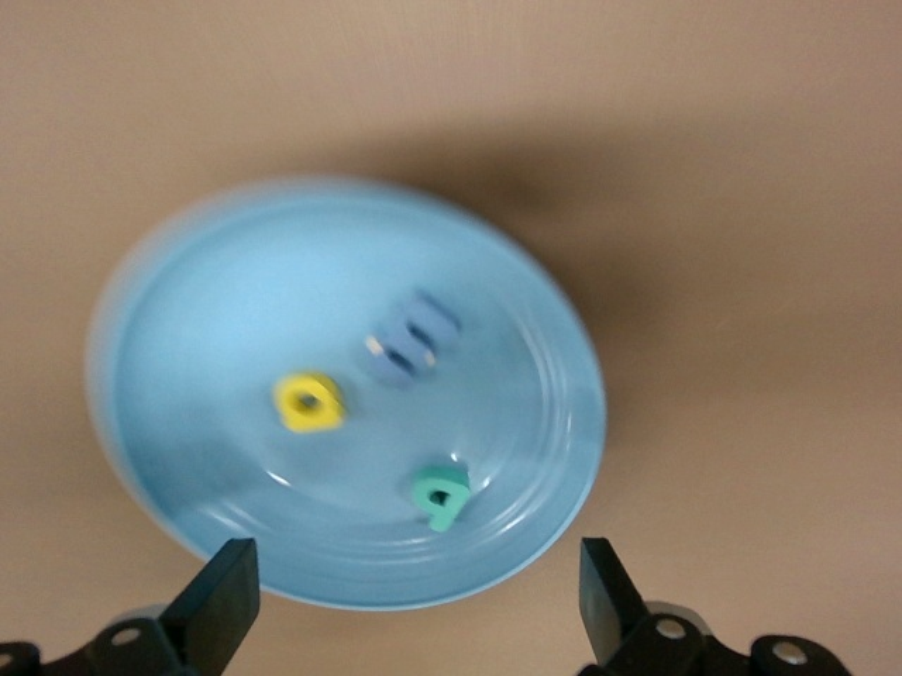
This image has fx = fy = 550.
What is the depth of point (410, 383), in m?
0.227
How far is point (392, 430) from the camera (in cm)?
24.0
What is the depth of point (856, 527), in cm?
26.8
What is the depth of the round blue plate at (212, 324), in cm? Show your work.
Actual span ≈ 22.2 cm
Opposite edges: (90, 397), (603, 397)
Span in the image = 603 - 90 = 513 px
Distance from the camera = focal length * actual span / span in the image = 550 * 22.2 / 513 = 23.8 cm
